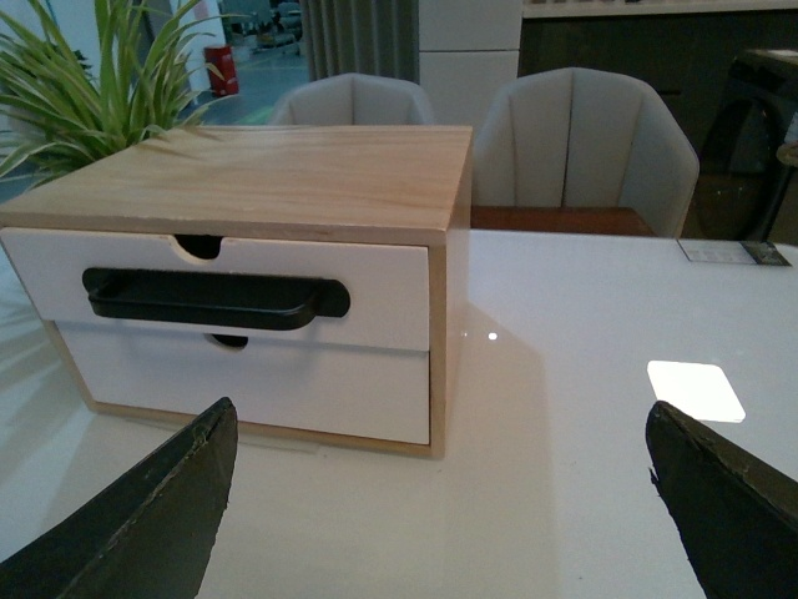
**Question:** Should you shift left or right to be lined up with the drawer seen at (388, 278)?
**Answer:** left

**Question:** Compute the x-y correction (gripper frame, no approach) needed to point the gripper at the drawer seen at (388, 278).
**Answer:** 0.6 inches left; 3.0 inches down

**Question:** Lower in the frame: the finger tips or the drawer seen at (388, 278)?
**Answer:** the finger tips

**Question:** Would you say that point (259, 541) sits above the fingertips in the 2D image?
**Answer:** nope

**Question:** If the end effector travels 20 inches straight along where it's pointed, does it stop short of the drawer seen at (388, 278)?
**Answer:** nope

